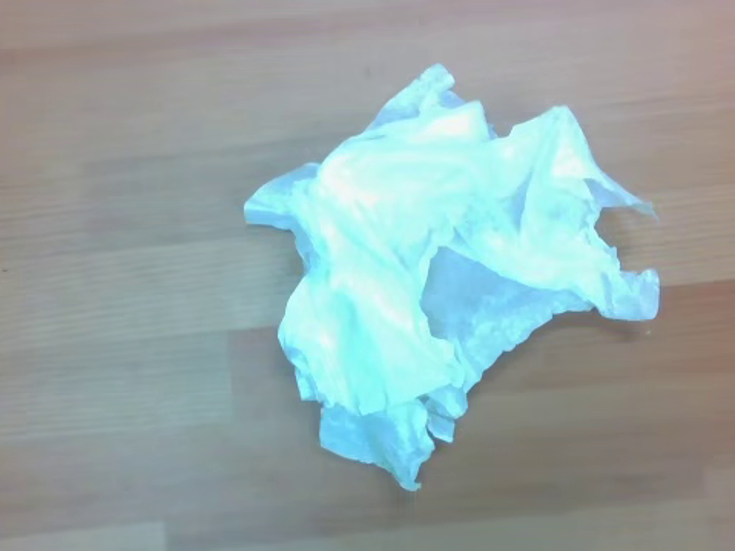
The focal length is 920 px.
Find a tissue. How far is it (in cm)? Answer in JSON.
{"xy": [445, 234], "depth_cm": 38.7}
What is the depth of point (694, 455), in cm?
41.0
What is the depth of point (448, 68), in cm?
41.7
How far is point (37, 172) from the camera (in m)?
0.417
